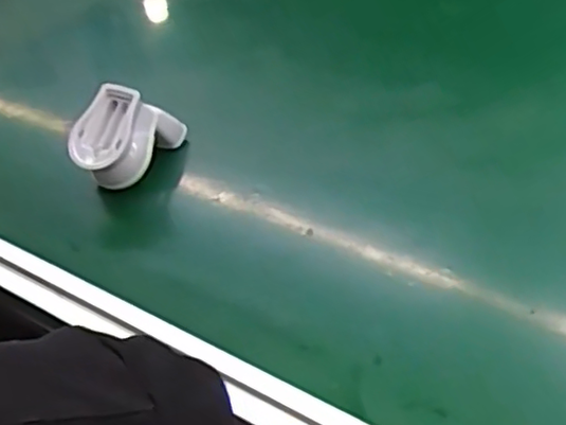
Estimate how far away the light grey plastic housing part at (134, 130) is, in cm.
68.7
